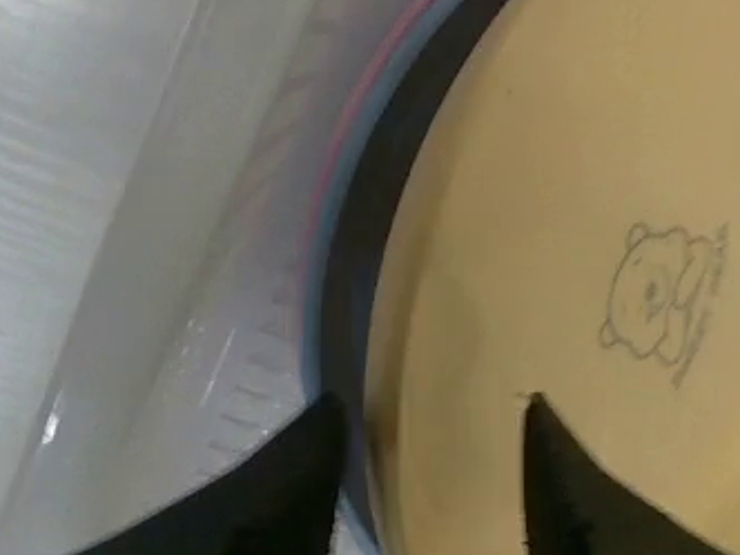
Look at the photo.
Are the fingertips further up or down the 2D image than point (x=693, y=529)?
Up.
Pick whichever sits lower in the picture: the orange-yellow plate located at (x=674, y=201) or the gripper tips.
The gripper tips.
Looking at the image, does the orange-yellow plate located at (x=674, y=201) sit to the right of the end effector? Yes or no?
Yes.
